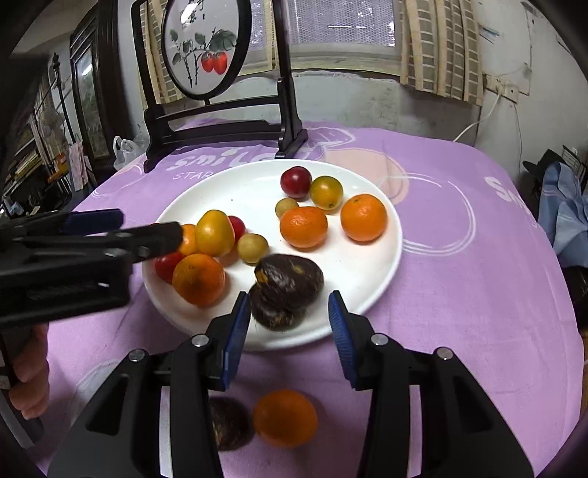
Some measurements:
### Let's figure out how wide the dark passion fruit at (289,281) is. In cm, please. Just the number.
4.2

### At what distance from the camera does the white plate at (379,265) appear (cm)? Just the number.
17.7

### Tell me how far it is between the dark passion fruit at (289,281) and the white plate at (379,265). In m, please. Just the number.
0.086

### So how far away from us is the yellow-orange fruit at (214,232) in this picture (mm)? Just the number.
180

